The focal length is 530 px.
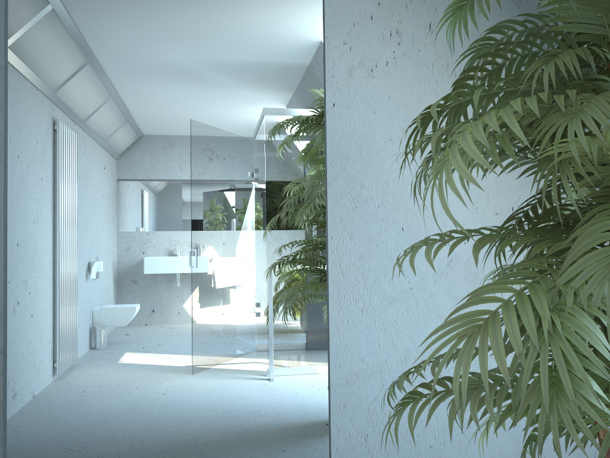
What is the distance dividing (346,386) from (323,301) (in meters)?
0.32

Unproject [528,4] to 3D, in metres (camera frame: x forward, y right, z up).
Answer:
(2.04, 0.86, 0.87)

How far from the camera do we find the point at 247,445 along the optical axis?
1.88m

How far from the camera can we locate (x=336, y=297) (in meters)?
1.94

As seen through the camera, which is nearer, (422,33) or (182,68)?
(182,68)

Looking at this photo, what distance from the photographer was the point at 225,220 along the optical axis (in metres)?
1.89

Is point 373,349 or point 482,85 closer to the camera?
point 482,85

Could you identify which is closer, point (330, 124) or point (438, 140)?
point (438, 140)

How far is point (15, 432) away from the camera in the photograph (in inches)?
68.9

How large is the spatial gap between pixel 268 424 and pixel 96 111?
49.4 inches

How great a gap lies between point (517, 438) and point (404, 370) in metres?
0.54

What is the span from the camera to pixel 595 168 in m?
0.87

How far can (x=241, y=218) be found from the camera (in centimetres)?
190

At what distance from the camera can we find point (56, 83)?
1.81 m

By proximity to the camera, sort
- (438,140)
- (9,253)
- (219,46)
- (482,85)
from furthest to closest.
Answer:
(219,46)
(9,253)
(482,85)
(438,140)

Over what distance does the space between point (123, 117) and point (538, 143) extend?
1.37 m

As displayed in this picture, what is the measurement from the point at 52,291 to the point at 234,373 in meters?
0.68

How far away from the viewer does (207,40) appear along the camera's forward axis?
190cm

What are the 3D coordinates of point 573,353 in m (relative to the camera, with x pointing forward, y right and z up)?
(0.67, 0.34, -0.16)

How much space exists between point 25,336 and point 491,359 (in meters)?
1.68

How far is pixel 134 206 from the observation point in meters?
1.84

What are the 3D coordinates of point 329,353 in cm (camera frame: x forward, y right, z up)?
(193, 9, -46)

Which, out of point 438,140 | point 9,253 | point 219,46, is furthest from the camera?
point 219,46
